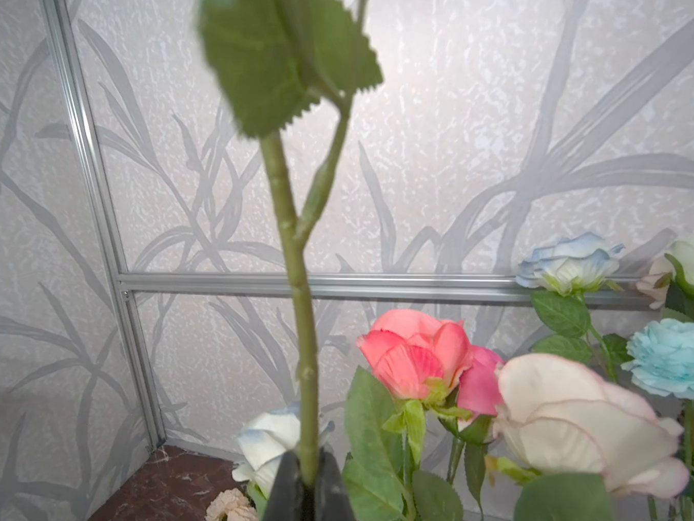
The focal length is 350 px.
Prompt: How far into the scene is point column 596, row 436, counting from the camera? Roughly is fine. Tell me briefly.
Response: The camera is 6 inches from point column 596, row 436.

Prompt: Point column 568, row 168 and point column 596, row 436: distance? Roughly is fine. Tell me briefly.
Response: Estimated: 16 inches.

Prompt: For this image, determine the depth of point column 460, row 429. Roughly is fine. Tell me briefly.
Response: That's 9 inches.

